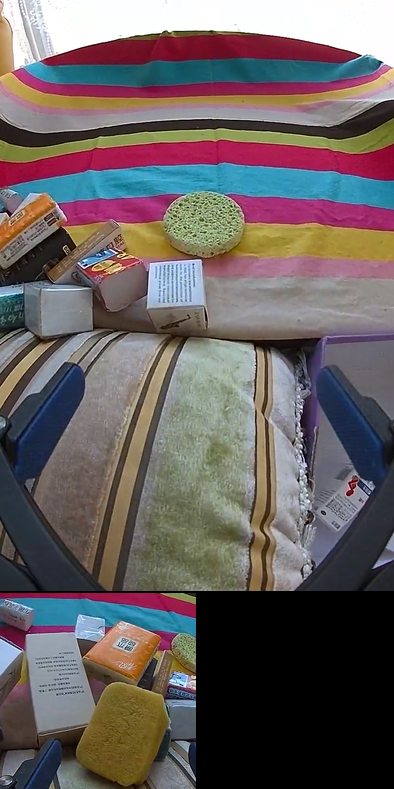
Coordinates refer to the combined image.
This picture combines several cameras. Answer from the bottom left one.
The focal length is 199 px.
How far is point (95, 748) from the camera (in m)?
0.125
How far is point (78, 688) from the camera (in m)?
0.154
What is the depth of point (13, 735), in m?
0.158
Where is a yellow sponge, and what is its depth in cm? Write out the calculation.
Location: (123, 733)
Opposite edges: (105, 778), (143, 689)
Size in pixels = sqrt((143 - 105)^2 + (778 - 689)^2) = 97 px
Real size: about 6.4 cm
Distance from the camera = focal length * real size / size in pixels = 199 * 6.4 / 97 = 13.1 cm
